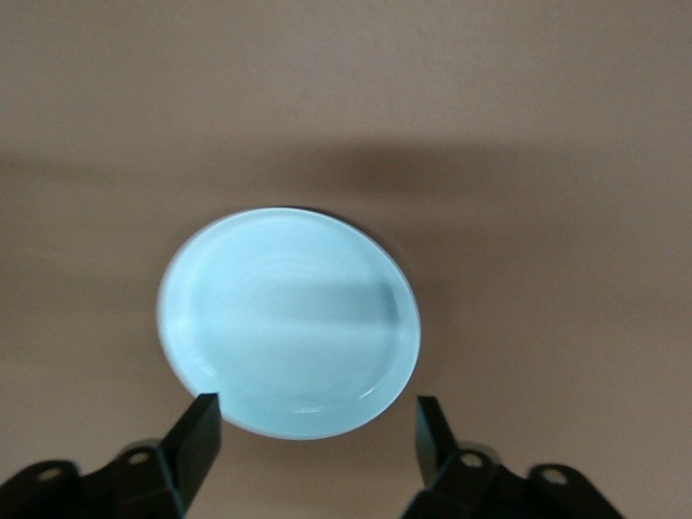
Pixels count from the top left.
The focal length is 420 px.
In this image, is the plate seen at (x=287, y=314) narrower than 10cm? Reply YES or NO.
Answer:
NO.
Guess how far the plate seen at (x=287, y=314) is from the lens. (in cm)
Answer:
Depth: 31.2cm.
